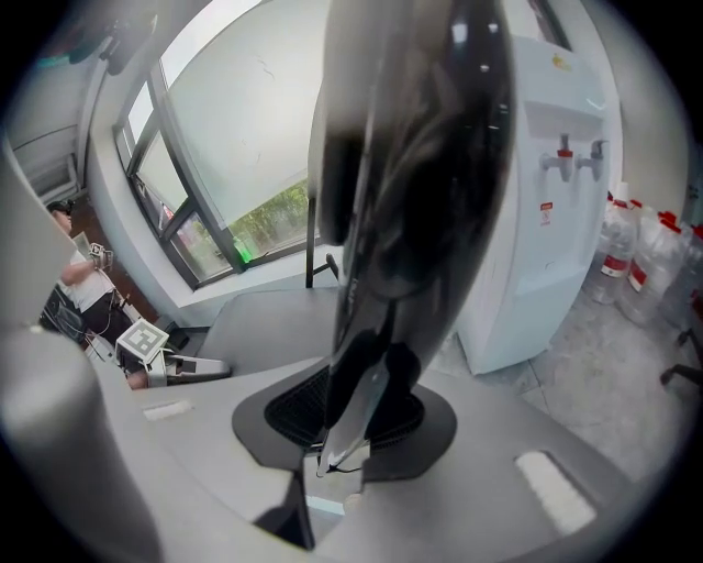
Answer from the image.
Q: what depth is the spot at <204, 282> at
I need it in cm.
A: 135.5 cm
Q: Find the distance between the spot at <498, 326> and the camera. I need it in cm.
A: 29.9 cm
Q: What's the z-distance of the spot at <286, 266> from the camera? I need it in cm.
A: 88.2 cm
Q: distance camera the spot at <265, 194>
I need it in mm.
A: 882 mm
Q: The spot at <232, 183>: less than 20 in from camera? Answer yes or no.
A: no
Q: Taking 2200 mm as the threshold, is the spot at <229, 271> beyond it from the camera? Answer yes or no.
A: no
